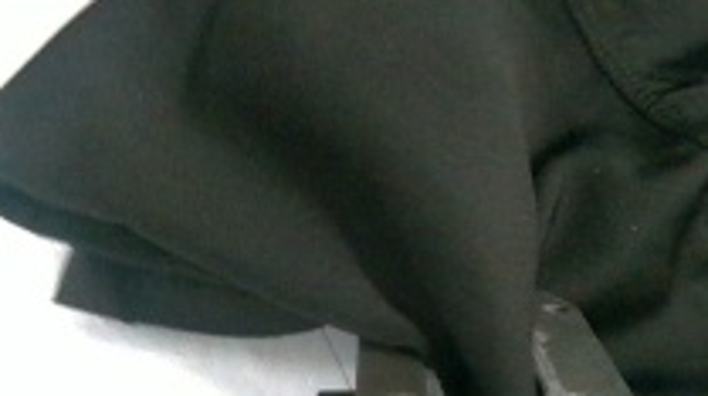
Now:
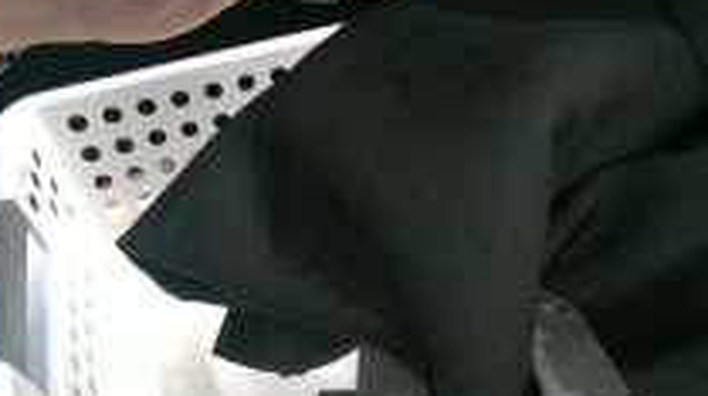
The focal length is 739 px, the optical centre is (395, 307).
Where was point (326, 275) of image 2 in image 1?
moved
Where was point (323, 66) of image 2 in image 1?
moved
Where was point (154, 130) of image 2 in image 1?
out of view
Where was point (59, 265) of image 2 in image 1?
out of view
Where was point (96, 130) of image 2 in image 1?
out of view
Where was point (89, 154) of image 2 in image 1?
out of view
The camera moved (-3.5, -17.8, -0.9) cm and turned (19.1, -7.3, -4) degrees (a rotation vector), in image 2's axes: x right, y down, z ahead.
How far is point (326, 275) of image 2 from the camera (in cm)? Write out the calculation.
Match in image 1: it moved, so can't triangulate
Depth by eye ≈ 9.7 cm
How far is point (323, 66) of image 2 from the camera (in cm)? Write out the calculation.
Match in image 1: it moved, so can't triangulate
Depth by eye ≈ 10.8 cm
